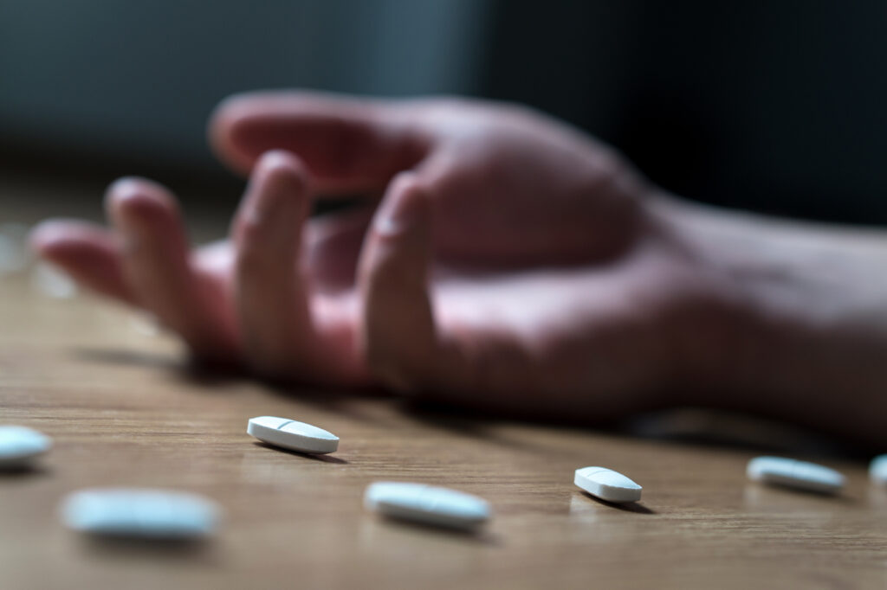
* **length (the oval pill near 140,512):** 1.8 cm
* **3D dist the scored tablet near 427,504 to the oval pill near 140,512:** 3.6 cm
